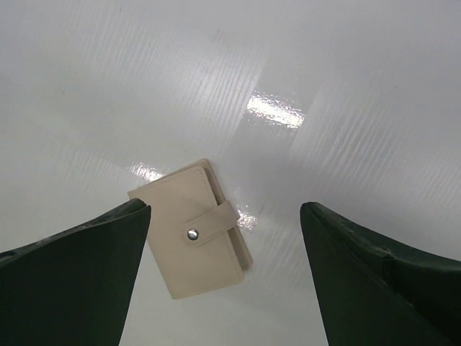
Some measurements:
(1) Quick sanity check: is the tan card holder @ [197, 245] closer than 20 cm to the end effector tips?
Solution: yes
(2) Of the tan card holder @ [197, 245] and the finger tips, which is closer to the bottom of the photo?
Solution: the tan card holder @ [197, 245]
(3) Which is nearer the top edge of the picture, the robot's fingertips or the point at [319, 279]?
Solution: the robot's fingertips
